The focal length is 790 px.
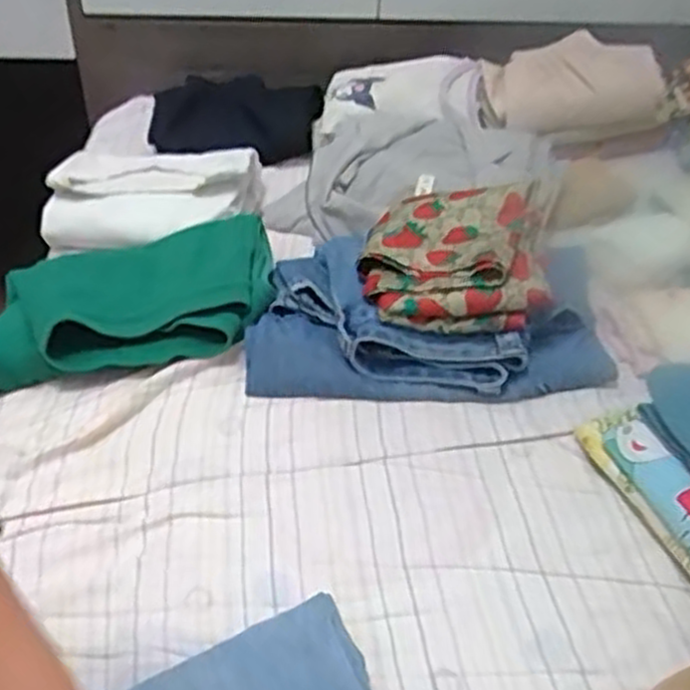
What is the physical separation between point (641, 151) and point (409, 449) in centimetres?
59.2

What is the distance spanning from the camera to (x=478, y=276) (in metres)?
0.711

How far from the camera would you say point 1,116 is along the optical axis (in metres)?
1.135

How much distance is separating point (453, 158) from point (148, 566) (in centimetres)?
57.4

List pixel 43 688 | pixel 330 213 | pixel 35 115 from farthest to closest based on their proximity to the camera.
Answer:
pixel 35 115 → pixel 330 213 → pixel 43 688

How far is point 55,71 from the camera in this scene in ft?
3.688

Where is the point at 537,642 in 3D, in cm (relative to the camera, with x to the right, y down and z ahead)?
(13.3, 20.6, 54.8)

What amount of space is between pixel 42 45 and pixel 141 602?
85.7cm

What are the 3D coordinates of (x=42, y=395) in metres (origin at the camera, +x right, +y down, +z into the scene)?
(-0.286, 0.048, 0.735)

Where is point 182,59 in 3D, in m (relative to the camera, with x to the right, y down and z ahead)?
(-0.229, -0.401, 1.129)

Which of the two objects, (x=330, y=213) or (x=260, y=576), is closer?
(x=260, y=576)

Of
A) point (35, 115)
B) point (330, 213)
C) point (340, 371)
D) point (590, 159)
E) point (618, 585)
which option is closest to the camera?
point (618, 585)

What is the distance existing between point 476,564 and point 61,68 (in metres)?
0.915

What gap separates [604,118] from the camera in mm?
1051

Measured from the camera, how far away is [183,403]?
2.401 feet

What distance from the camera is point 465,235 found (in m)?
0.783

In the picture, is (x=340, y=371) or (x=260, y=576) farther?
(x=340, y=371)

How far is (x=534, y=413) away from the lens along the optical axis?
71.5 cm

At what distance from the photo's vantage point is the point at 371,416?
28.21 inches

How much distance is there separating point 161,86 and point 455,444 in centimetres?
71.1

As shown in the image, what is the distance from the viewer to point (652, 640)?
54.8cm

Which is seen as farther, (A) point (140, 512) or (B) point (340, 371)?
(B) point (340, 371)

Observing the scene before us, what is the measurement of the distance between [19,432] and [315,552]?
0.295 metres
